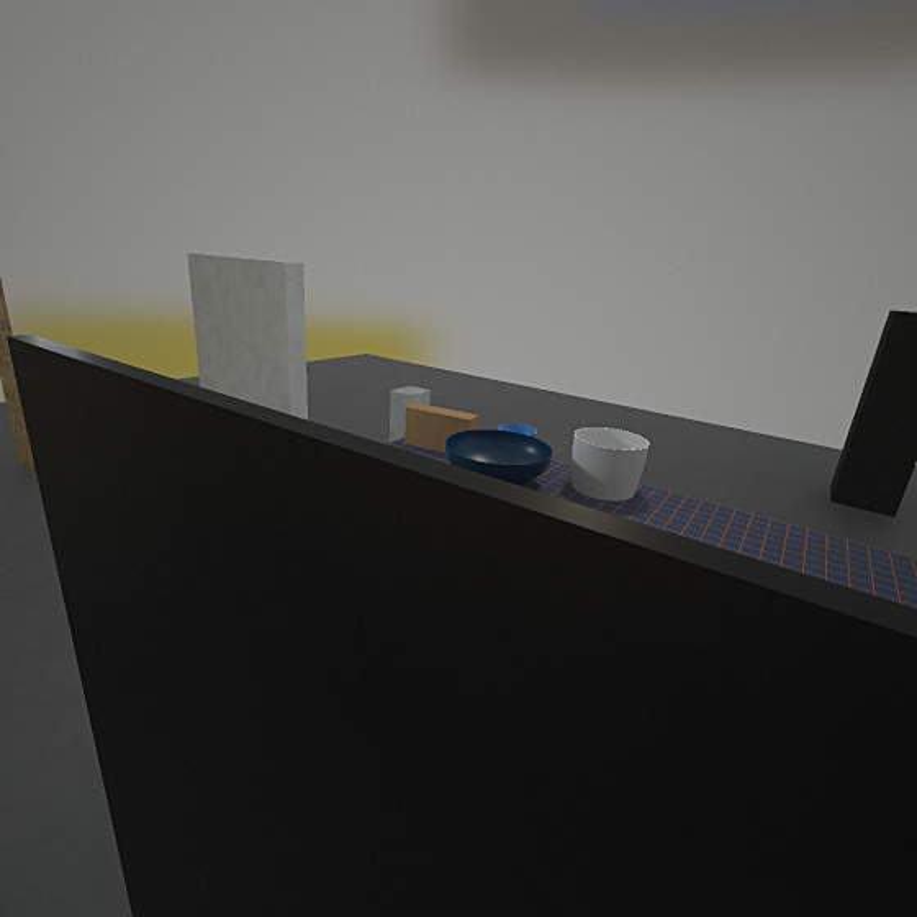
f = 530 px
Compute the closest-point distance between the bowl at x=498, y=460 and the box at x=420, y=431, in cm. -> 2.0
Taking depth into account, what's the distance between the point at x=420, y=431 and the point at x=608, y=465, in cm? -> 35.9
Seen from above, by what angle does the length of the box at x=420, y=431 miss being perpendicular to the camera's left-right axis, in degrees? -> 65
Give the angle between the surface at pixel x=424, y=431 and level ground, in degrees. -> 90
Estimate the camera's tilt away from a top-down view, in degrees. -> 70
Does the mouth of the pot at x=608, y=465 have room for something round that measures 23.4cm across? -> no
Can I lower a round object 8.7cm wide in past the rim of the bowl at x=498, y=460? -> yes
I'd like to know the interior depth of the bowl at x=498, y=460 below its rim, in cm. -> 5.9
